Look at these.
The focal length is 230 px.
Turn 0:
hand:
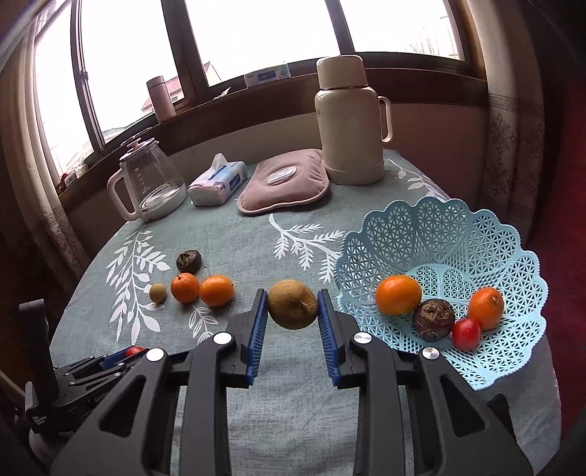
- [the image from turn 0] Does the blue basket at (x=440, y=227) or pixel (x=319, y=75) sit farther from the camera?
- It's pixel (x=319, y=75).
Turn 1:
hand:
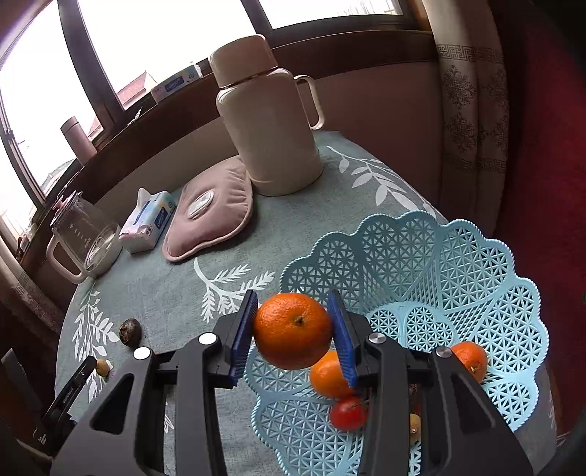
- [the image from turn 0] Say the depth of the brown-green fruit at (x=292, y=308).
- Looks like 0.109 meters.
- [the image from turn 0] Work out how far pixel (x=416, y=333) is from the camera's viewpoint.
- Pixel (x=416, y=333) sits about 0.169 meters away.
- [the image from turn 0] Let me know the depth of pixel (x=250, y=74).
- That's 0.493 meters.
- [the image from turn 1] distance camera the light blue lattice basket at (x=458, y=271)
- It's 0.151 meters away.
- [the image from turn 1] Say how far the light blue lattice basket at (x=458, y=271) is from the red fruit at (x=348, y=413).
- Close to 0.141 meters.
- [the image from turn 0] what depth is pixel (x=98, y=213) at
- The depth is 0.712 meters.
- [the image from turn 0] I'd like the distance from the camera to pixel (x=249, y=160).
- About 0.648 meters.
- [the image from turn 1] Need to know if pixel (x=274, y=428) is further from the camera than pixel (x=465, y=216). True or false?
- false
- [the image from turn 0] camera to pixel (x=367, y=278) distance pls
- Around 0.214 meters.
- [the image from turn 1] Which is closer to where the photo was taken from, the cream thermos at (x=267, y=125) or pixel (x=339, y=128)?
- The cream thermos at (x=267, y=125) is the nearer one.
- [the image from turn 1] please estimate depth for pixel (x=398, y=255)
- That's 0.182 meters.
